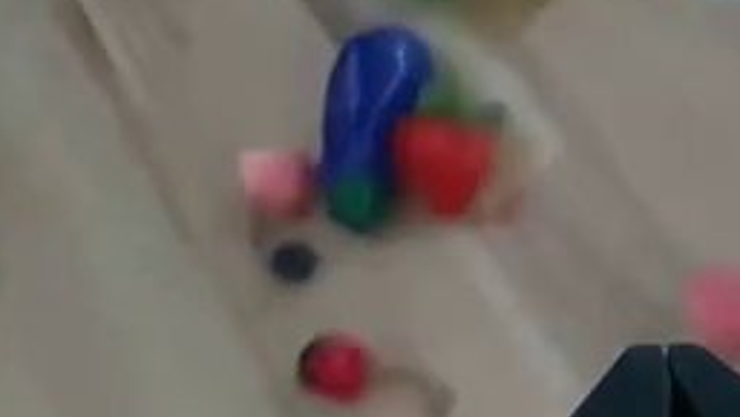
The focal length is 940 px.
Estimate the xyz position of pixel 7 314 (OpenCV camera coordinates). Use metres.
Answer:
(-0.153, 0.047, 0.451)

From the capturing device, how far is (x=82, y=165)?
1.494 ft

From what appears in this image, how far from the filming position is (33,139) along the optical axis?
48.1cm

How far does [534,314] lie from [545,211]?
3.6cm

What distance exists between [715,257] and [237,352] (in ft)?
0.608

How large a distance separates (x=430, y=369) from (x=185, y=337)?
4.46 inches

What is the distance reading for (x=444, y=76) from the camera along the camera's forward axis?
1.157 ft

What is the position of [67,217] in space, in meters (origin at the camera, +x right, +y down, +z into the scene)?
(-0.128, 0.004, 0.450)

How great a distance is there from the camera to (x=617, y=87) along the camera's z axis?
30.9cm

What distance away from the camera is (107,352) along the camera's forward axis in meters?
0.408

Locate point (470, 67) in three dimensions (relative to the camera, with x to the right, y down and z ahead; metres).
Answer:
(0.038, -0.052, 0.347)

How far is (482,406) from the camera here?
30.3 centimetres

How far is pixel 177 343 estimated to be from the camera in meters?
0.388

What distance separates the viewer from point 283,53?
0.405 m

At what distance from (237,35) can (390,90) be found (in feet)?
0.370

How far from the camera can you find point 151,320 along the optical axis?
1.314 feet
